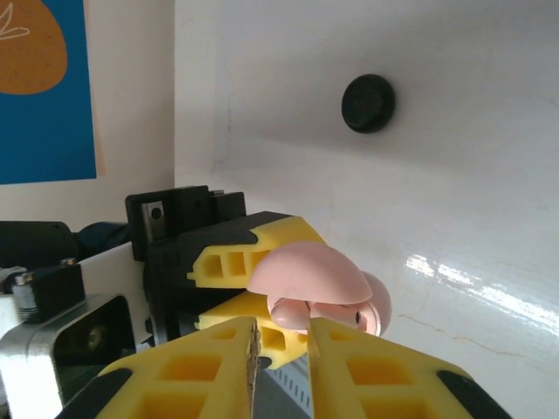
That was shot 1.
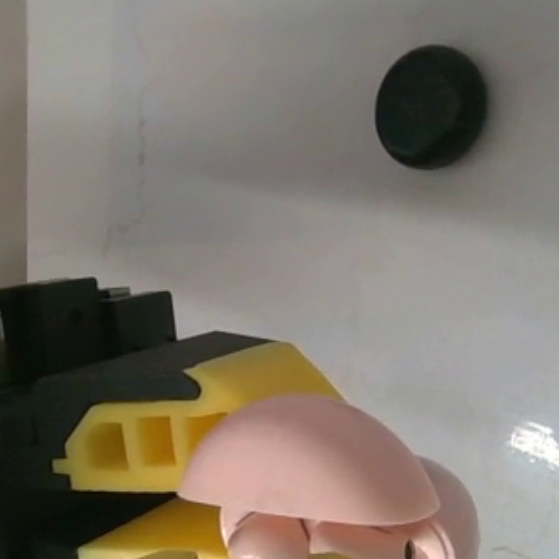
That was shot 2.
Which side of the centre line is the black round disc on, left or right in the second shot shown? right
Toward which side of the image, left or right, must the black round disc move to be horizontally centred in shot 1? left
